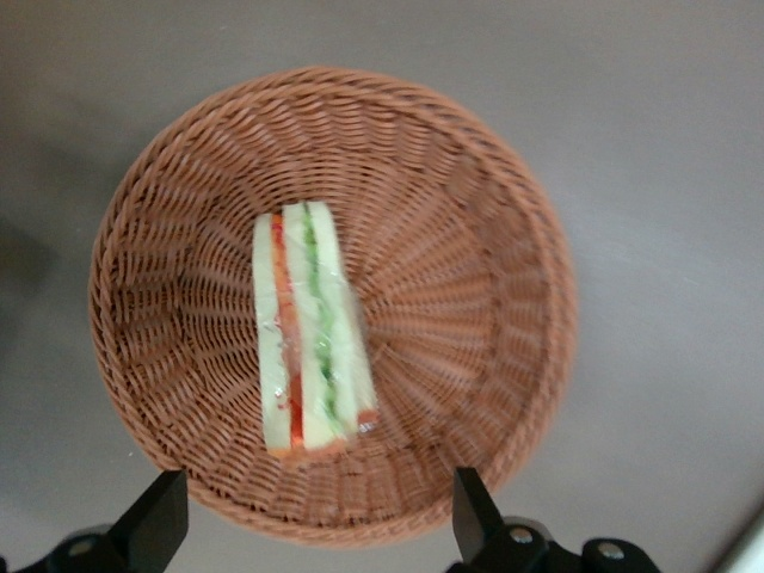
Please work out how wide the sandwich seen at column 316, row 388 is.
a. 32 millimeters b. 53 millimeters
b. 53 millimeters
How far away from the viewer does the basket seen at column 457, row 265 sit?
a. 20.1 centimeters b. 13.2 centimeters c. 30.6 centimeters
c. 30.6 centimeters
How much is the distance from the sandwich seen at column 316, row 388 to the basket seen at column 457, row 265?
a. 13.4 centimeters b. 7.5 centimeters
a. 13.4 centimeters
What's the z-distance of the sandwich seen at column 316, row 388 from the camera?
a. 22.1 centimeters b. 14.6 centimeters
a. 22.1 centimeters
